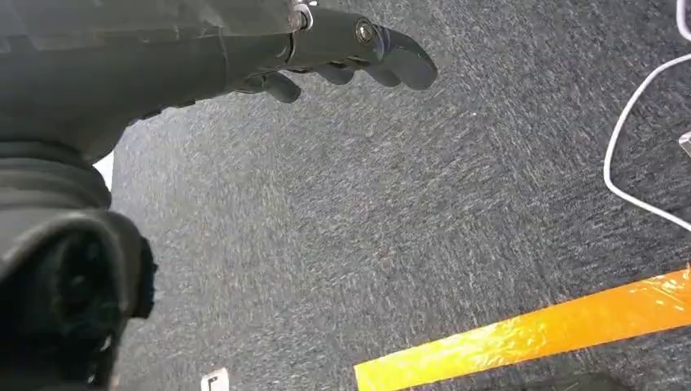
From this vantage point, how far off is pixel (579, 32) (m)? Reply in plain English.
The range from the camera to pixel (579, 32) is 0.499 meters.
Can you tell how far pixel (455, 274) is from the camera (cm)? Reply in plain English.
From where the picture was taken, pixel (455, 274) is about 53.0 centimeters away.
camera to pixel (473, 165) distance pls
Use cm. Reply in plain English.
Along the camera's viewing axis, pixel (473, 165) is 55.0 centimeters out.
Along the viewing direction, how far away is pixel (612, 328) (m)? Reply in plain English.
Seen from the camera, pixel (612, 328) lies at a depth of 0.401 meters.
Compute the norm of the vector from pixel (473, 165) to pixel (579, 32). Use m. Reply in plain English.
The segment joining pixel (473, 165) and pixel (579, 32) has a length of 0.239 meters.
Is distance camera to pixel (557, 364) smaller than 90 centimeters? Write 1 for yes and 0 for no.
1
